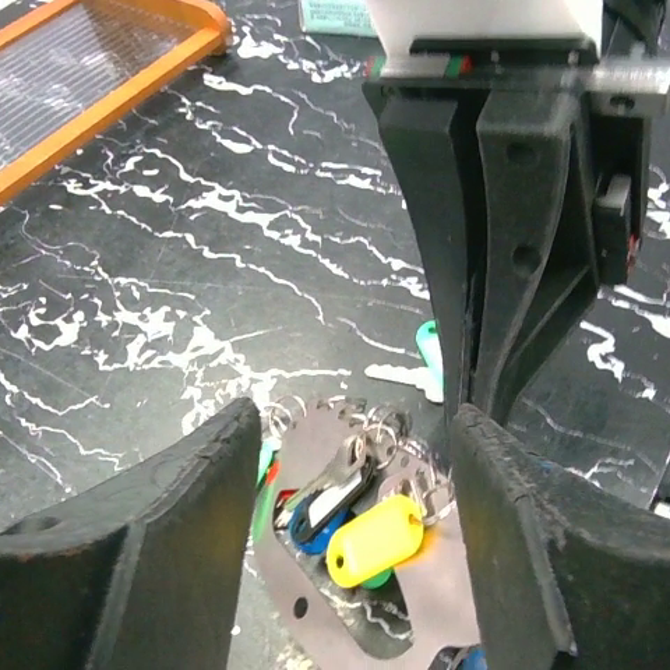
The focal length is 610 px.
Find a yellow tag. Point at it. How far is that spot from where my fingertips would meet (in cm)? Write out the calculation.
Where the fingertips would meet: at (353, 412), depth ≈ 14.9 cm
Yellow tag: at (376, 540), depth ≈ 21.5 cm
Forward = object depth - fingertip depth = 21.5 - 14.9 = 6.6 cm
Right of the fingertips ≈ 0.7 cm
Down from the fingertips ≈ 5.4 cm
Distance = √(forward² + right² + down²) = √(6.6² + 0.7² + 5.4²) = 8.6 cm
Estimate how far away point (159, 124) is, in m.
0.46
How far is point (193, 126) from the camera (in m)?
0.46
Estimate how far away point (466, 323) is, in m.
0.19
